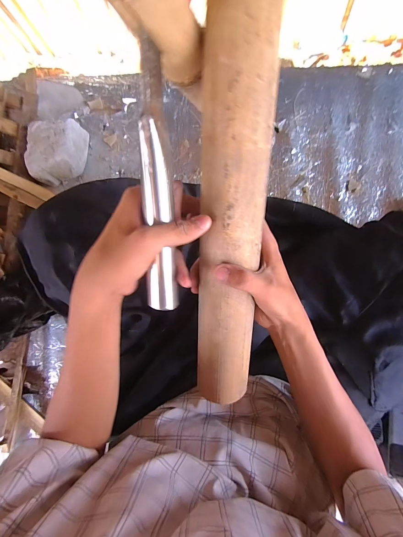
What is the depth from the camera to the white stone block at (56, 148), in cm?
64.0
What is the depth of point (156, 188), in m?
0.235
